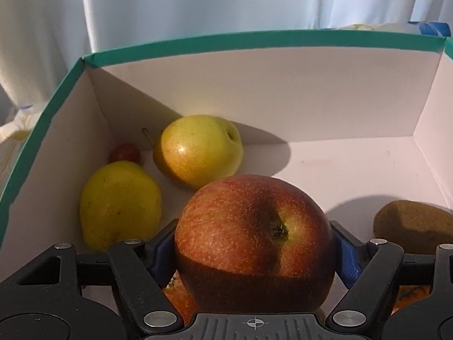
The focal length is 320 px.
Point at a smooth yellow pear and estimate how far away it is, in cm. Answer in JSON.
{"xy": [199, 150], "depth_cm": 21.4}
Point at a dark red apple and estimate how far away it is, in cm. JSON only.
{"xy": [254, 245], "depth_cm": 9.8}
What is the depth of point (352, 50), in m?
0.22
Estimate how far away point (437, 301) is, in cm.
6.0
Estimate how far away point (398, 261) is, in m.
0.08
